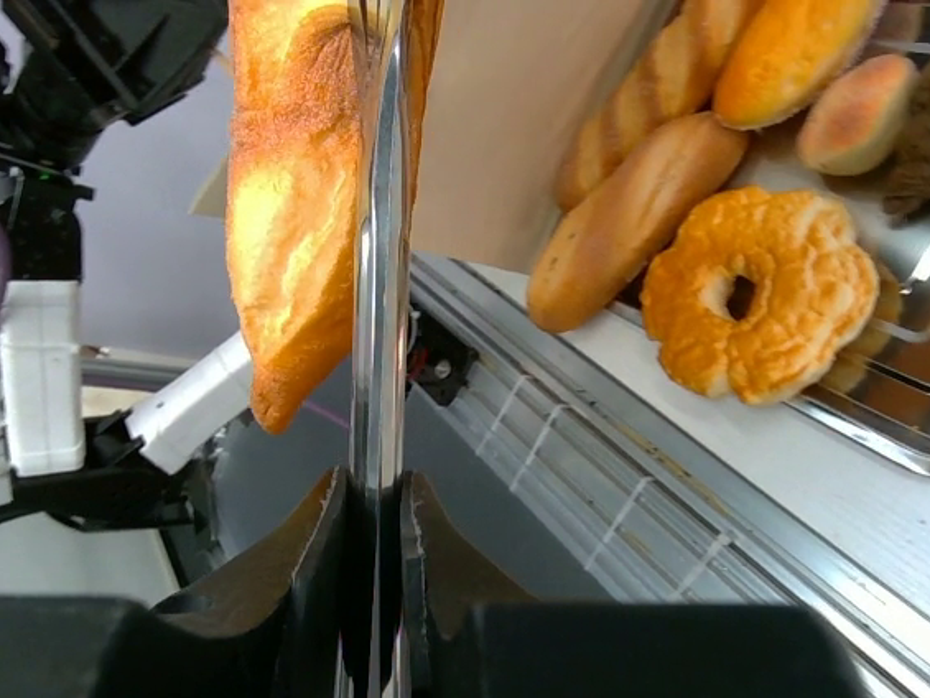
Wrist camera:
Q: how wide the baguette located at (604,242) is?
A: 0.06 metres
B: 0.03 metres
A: A
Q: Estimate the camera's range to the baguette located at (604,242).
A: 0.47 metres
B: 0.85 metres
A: A
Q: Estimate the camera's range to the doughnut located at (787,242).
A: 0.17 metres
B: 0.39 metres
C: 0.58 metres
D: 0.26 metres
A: B
